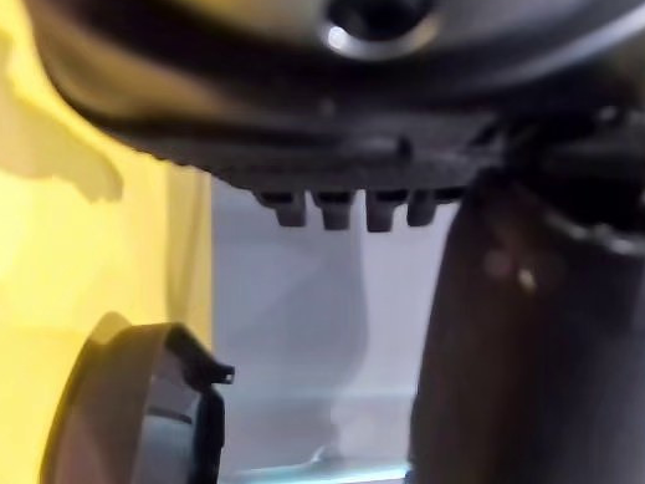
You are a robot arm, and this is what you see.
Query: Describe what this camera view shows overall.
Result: Dark, shiny mechanical-looking parts fill the top and right of a blurry close-up, with a row of short dark teeth sticking down from the upper part. A bright yellow surface runs along the left, with a dark curved piece in front of it at the lower left. Between them is a pale grey area with soft shadows and a bright bluish strip at the bottom.
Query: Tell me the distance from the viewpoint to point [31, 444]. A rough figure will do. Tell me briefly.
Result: 0.16 m, roughly.
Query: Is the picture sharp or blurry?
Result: Fairly blurry and soft
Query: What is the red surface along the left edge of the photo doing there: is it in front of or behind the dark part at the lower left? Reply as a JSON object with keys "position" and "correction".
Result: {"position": "behind", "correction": "The surface along the left edge is yellow, not red."}
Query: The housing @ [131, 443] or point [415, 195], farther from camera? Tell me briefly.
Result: It's the housing @ [131, 443].
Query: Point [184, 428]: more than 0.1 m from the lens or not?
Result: yes
